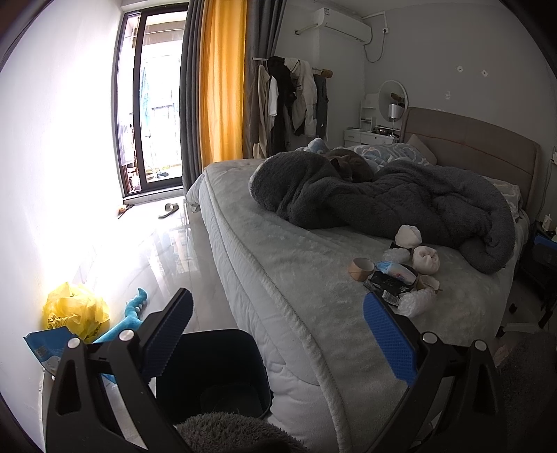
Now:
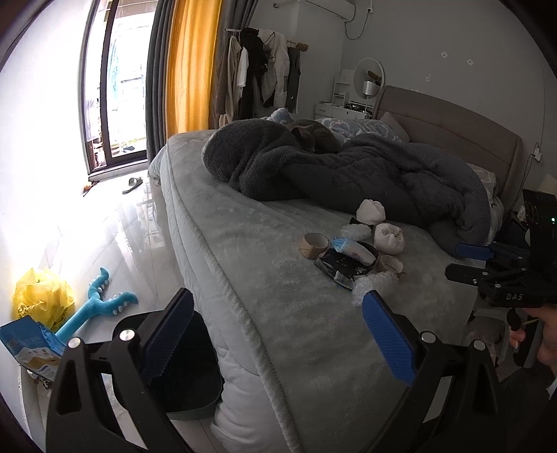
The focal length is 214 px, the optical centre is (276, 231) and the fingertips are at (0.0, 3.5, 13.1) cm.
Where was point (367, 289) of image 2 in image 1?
[411, 304]
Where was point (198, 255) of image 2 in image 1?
[253, 279]
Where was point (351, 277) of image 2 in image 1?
[396, 295]
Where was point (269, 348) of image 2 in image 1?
[328, 360]
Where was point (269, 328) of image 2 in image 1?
[327, 342]
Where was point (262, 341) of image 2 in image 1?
[322, 353]
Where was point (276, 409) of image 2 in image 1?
[334, 413]
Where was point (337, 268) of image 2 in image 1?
[384, 287]
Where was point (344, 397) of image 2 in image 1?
[392, 400]
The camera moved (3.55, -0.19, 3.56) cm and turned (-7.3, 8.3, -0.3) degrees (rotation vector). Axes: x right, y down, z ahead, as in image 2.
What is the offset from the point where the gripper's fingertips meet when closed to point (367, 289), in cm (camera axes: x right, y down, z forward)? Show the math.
In image 1: (411, 304)
Lens distortion: too large to triangulate
Depth by eye ~ 23.2 cm
Right of the camera ~ 10.8 cm
Down from the camera ~ 6.9 cm
From the fingertips = (right, down, depth) - fingertips = (10.8, 6.9, 23.2) - (0.0, 3.5, 13.1) = (10.8, 3.4, 10.1) cm
Would the fingertips close on that exact spot? no
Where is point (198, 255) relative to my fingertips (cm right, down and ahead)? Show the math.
In image 1: (253, 279)
Lens distortion: too large to triangulate
Depth by eye ~ 34.7 cm
Right of the camera ~ -13.3 cm
Down from the camera ~ 4.1 cm
From the fingertips = (right, down, depth) - fingertips = (-13.3, 4.1, 34.7) - (0.0, 3.5, 13.1) = (-13.3, 0.6, 21.6) cm
Would the fingertips close on that exact spot? no
